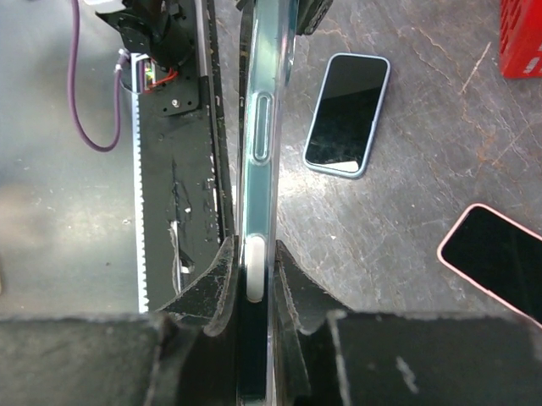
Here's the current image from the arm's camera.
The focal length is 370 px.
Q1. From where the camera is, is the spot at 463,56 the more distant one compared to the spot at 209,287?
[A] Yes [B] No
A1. A

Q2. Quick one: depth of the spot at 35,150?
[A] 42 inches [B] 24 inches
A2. B

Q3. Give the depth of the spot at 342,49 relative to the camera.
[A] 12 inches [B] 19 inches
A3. B

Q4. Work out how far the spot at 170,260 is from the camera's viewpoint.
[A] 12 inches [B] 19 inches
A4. B

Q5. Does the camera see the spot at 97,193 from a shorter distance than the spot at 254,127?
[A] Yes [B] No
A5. B

